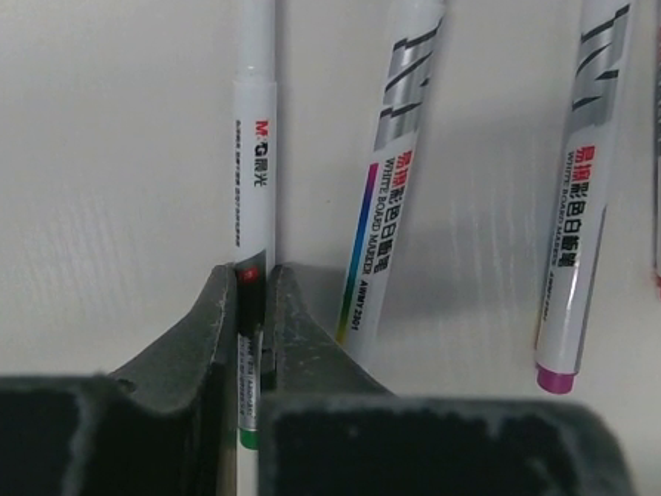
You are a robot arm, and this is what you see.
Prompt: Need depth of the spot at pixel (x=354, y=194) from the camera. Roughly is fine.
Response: The spot at pixel (x=354, y=194) sits about 14 centimetres away.

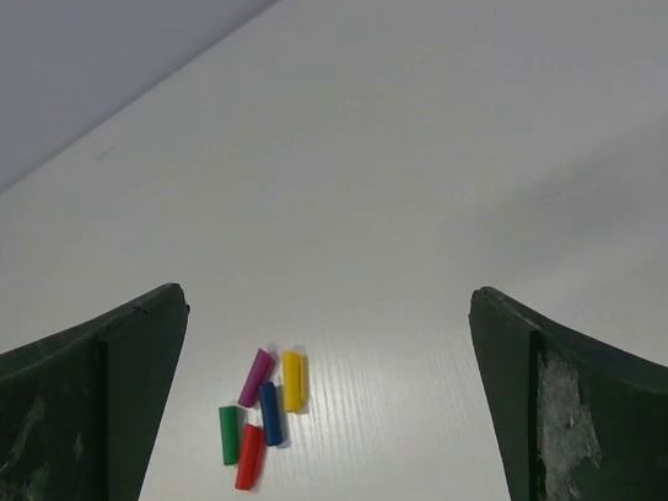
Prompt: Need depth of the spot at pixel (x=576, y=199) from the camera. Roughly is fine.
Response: The spot at pixel (x=576, y=199) sits about 29 centimetres away.

